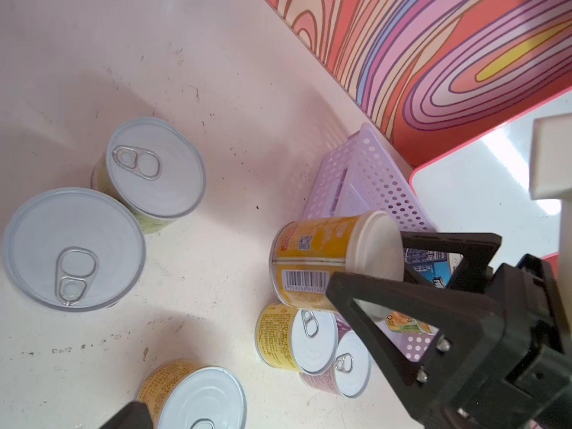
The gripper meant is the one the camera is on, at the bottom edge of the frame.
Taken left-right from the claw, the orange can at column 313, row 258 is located 18mm right.
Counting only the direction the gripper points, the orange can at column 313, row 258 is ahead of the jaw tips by 112mm.
